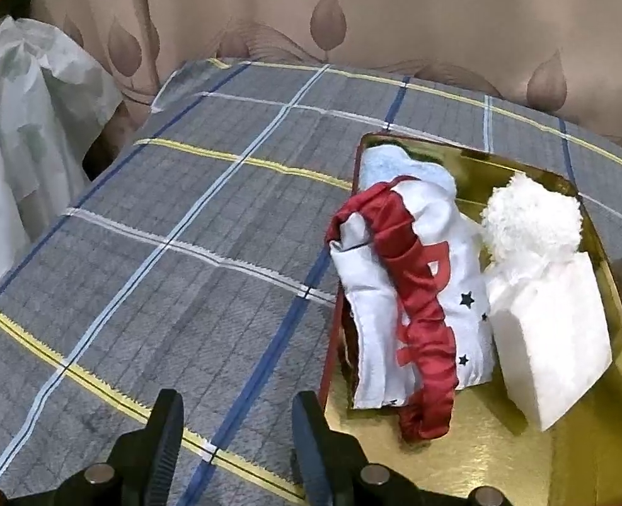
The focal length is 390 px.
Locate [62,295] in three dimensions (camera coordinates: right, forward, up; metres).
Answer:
(-0.166, 0.220, -0.026)

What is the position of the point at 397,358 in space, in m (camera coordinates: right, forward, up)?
(0.041, 0.173, -0.047)

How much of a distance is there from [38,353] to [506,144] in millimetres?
453

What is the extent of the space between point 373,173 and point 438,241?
0.076 metres

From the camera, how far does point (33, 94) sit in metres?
0.521

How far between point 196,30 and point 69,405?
0.483m

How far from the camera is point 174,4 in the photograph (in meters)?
0.400

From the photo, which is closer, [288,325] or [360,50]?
[288,325]

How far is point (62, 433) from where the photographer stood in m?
0.158

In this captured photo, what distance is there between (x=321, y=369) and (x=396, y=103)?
0.319 meters

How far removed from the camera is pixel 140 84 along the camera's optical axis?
18.63 inches

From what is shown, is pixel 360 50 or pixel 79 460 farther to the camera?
pixel 360 50

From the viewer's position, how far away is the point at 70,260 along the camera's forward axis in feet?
0.794

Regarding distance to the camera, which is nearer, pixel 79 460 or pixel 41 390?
pixel 79 460

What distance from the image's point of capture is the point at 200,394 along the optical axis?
0.601 ft

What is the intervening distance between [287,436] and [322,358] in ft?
0.155

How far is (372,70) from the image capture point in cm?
46.4

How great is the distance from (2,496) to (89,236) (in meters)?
0.243

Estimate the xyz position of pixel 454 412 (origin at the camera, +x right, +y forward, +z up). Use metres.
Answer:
(0.079, 0.183, -0.080)

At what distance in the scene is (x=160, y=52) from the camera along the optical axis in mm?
438

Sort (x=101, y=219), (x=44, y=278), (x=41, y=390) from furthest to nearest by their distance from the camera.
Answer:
(x=101, y=219) → (x=44, y=278) → (x=41, y=390)

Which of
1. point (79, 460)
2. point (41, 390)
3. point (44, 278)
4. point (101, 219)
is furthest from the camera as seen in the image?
point (101, 219)

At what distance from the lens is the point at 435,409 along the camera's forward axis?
0.160 m
